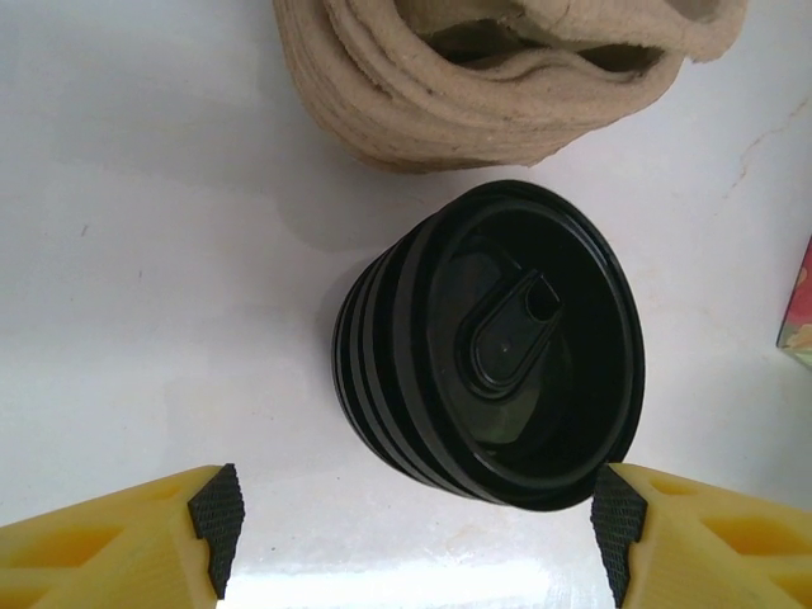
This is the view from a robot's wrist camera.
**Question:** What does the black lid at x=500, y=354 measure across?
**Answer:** 94mm.

